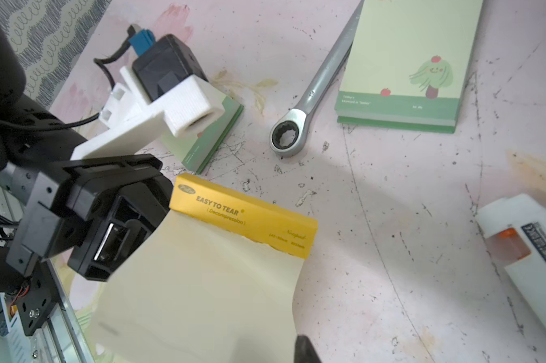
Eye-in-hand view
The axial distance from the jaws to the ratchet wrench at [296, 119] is 0.205 m.
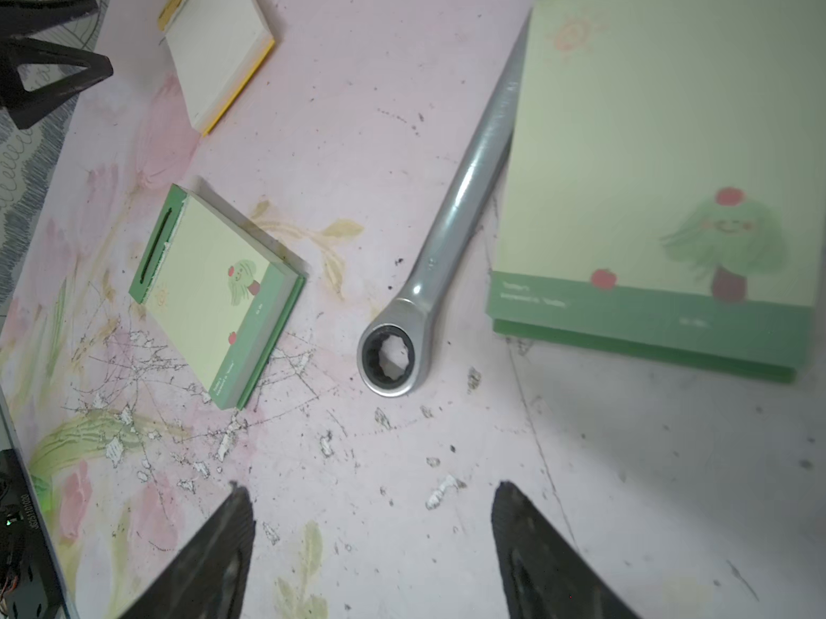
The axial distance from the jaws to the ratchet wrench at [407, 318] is 0.085 m.
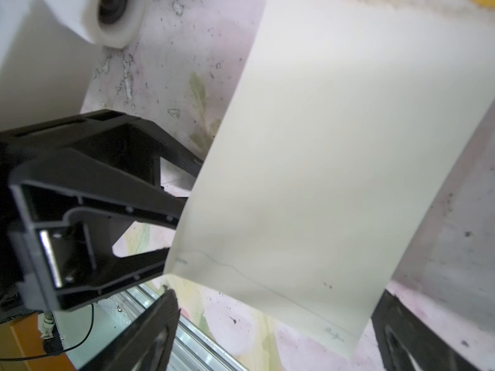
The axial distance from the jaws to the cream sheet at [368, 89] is 0.032 m.
